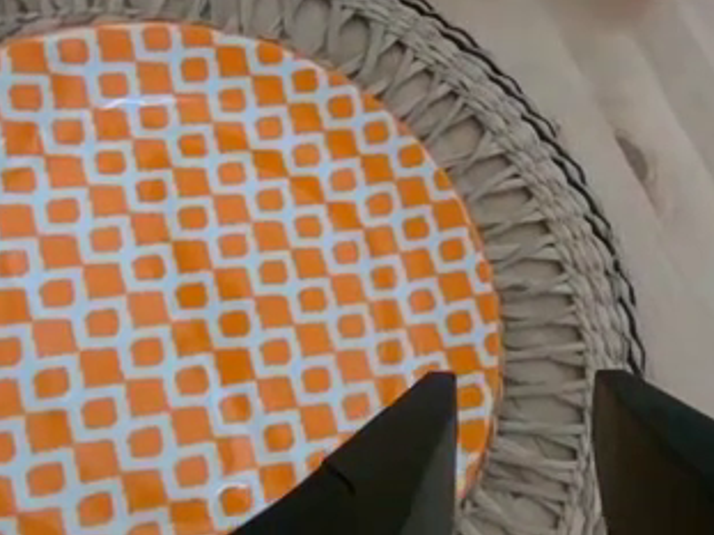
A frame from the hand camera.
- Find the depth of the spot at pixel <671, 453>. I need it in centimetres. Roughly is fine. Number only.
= 7
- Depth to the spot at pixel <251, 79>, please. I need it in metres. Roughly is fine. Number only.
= 0.28
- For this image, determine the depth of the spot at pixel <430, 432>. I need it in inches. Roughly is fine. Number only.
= 3
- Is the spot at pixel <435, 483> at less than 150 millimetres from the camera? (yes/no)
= Yes
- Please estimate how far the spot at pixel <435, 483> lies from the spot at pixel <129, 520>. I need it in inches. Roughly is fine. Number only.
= 7
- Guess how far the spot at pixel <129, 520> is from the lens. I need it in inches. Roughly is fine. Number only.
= 9
